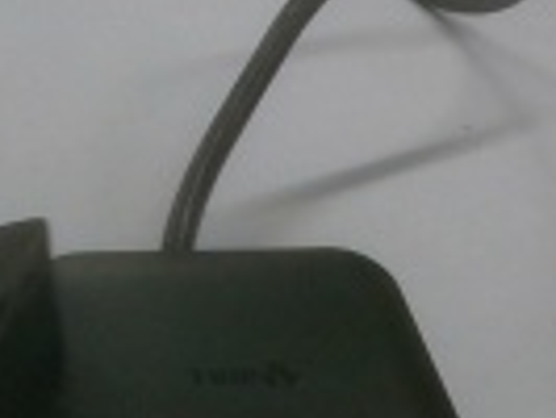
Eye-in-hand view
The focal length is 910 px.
Could you estimate how far the point at (382, 190) is from the camera? ~26.2 cm
Range to the point at (482, 328)? ~22.8 cm
What's the depth to the point at (482, 390)? ~21.2 cm
